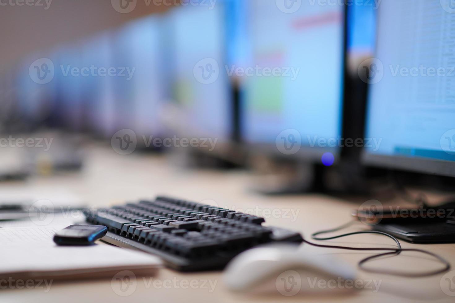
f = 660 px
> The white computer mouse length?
0.11 metres.
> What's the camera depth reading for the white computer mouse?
0.54 metres.
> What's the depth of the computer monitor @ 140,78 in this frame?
1.92 metres.
